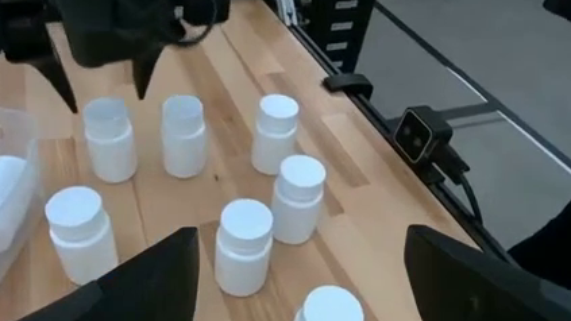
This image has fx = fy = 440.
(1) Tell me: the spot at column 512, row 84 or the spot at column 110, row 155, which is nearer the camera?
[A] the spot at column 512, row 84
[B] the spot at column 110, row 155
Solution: [B] the spot at column 110, row 155
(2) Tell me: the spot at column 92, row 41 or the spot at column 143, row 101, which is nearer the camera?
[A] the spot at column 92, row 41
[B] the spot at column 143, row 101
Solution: [A] the spot at column 92, row 41
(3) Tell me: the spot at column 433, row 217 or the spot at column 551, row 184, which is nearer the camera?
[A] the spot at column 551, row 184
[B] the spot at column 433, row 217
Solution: [B] the spot at column 433, row 217
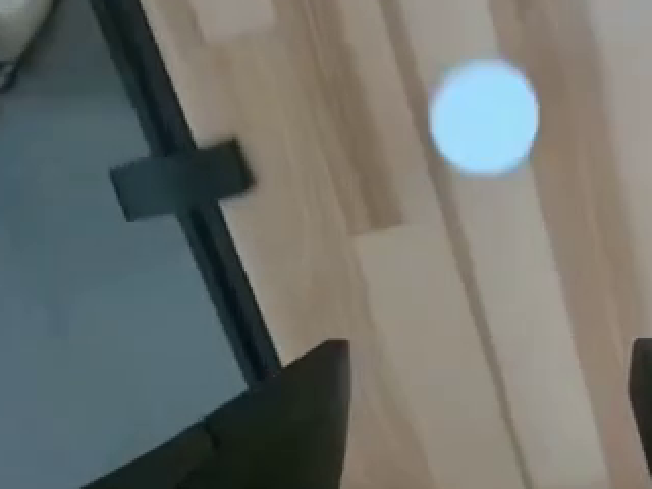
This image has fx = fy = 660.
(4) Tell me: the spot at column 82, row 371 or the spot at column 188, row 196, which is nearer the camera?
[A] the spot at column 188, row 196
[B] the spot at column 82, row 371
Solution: [A] the spot at column 188, row 196
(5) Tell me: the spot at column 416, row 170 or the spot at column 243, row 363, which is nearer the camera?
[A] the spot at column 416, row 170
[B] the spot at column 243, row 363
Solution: [A] the spot at column 416, row 170
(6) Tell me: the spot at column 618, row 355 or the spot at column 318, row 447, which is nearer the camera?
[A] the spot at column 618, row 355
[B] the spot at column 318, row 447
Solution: [B] the spot at column 318, row 447
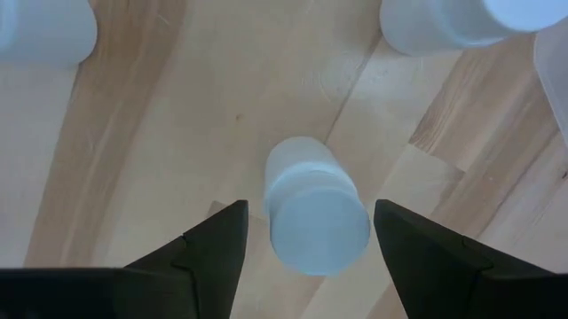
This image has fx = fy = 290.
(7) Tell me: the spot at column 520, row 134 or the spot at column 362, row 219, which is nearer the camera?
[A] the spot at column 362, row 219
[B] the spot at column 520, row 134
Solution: [A] the spot at column 362, row 219
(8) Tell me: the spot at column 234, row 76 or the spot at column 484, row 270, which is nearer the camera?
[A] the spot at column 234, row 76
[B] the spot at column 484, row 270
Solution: [B] the spot at column 484, row 270
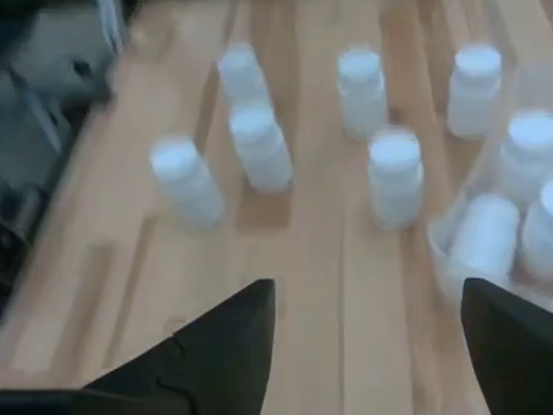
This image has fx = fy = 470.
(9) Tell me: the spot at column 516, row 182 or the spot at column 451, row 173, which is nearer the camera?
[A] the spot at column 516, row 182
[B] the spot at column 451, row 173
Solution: [A] the spot at column 516, row 182
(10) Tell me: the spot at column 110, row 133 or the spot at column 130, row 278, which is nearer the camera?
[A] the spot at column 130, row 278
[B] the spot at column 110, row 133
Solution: [A] the spot at column 130, row 278
